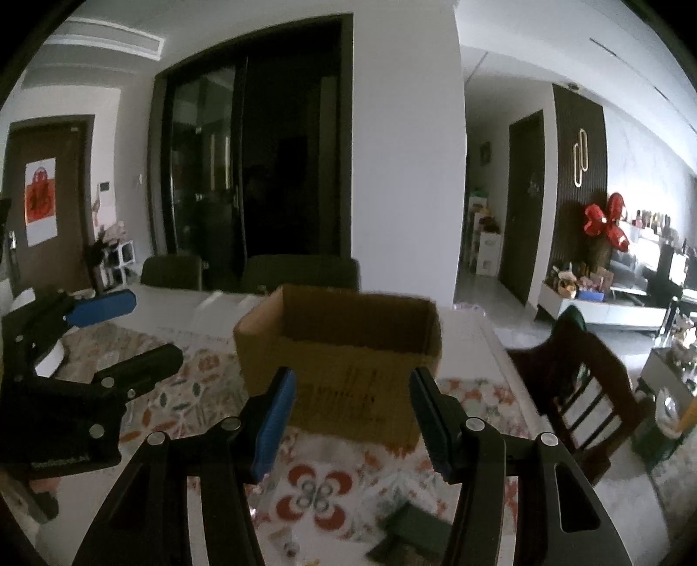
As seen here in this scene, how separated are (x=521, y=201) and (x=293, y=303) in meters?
3.11

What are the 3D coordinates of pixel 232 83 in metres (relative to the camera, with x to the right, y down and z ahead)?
(-0.792, -1.426, 1.207)

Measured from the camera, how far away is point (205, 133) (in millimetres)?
1365

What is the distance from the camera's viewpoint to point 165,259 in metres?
0.85

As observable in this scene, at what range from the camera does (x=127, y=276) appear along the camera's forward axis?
1.59 meters

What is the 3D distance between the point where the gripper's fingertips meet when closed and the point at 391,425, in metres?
0.20

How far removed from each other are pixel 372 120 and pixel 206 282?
1.59m

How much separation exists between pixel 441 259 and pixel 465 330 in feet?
2.91

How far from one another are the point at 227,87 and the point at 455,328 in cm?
193.1

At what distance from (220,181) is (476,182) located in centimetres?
368.2

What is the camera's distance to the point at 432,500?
0.23 metres

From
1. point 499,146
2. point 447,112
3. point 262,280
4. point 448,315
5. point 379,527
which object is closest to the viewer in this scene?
point 379,527

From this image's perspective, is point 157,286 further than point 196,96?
No

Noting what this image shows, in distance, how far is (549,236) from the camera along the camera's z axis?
6.313ft

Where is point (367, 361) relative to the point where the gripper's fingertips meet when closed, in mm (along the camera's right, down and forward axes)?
(13, 23, 125)

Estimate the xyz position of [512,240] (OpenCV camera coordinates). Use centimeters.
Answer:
(191.5, -70.8, 277.5)

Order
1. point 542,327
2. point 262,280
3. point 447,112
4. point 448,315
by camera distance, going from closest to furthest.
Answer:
point 448,315 < point 262,280 < point 447,112 < point 542,327

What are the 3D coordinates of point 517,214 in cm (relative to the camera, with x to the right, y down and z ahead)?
(193.0, -99.8, 261.8)

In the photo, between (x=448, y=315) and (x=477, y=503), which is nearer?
(x=477, y=503)

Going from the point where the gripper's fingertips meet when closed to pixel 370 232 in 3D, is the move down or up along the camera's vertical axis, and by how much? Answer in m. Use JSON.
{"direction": "up", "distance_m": 0.391}

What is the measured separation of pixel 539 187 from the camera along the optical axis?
6.705ft

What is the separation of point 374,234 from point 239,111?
3.907ft

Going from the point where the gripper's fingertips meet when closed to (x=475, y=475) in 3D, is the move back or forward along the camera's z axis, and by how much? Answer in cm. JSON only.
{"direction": "back", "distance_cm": 7.5}

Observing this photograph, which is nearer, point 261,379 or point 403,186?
point 261,379

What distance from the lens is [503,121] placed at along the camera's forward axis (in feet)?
8.35

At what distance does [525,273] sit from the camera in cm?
245.5

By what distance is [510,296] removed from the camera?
2692 millimetres
